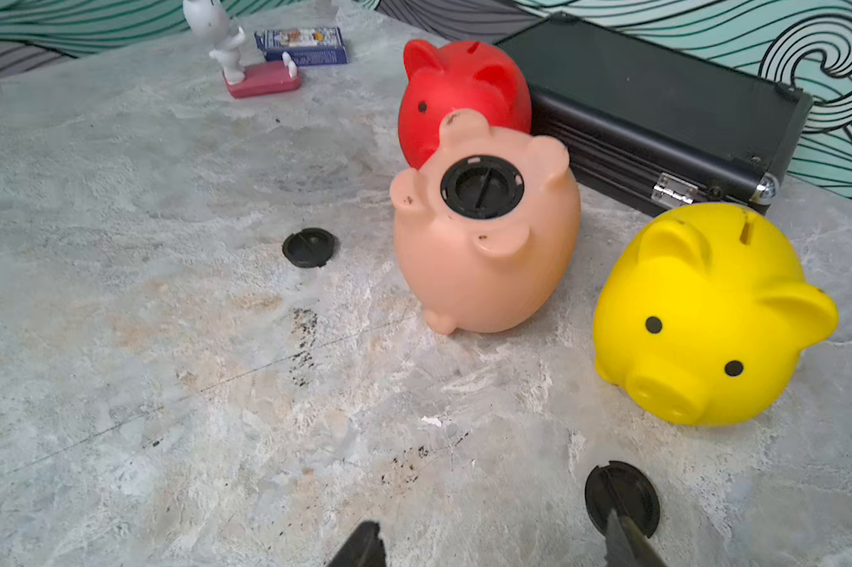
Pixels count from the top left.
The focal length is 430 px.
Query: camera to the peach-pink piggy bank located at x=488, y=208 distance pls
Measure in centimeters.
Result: 22.2 cm.
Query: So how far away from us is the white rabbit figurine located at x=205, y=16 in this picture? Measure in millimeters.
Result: 393 mm.
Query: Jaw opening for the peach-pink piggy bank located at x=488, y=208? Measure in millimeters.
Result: 103 mm.
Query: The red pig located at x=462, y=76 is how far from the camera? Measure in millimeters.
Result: 296 mm.
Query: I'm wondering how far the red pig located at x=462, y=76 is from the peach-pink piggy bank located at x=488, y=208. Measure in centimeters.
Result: 12.6 cm.
